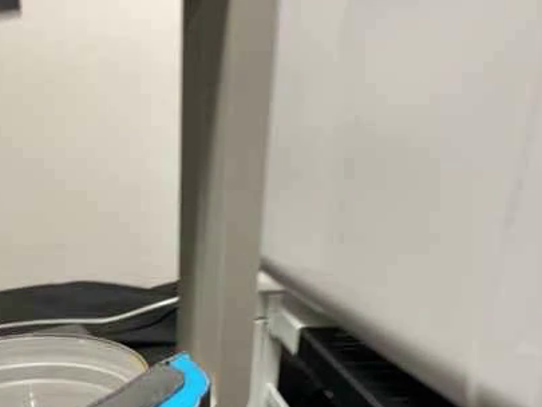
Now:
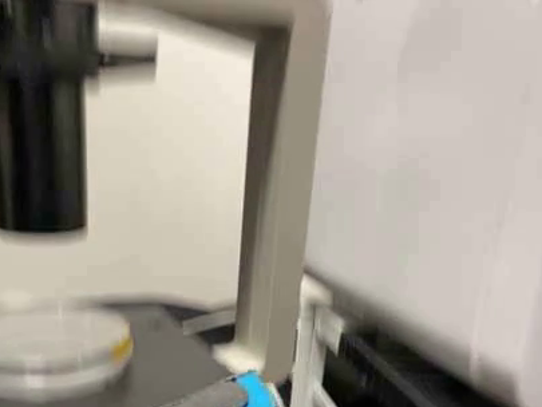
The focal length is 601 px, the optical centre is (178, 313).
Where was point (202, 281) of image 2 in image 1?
[137, 261]
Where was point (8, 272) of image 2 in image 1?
out of view
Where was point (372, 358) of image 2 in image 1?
[340, 372]
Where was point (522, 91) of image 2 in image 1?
[537, 51]
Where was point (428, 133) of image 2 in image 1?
[402, 102]
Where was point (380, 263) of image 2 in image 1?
[344, 259]
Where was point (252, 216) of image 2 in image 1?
[191, 218]
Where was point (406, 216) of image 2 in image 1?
[375, 205]
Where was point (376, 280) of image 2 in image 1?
[339, 279]
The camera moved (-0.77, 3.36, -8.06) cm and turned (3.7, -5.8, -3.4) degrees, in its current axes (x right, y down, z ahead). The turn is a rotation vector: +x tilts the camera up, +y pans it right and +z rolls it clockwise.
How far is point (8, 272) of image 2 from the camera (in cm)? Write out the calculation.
In image 1: out of view, so can't triangulate
Depth ≈ 104.9 cm
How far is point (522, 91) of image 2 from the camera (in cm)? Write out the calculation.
In image 1: (537, 51)
Lens distortion: small
Corrected for the turn = (537, 51) rotated by (-3.7, 5.8, 3.4) degrees = (629, 104)
Disparity in x = 629 − 522 = 107 px
Pixels from centre = 629 − 178 = 451 px
Depth = (focal length × move right − pixels from centre × move ahead) ÷ disparity = (601 × (-0.77) − 451 × (-8.06)) ÷ 107 = (-462.77 − (-3635.06)) ÷ 107 = 3172.29 ÷ 107 = 29.6 cm
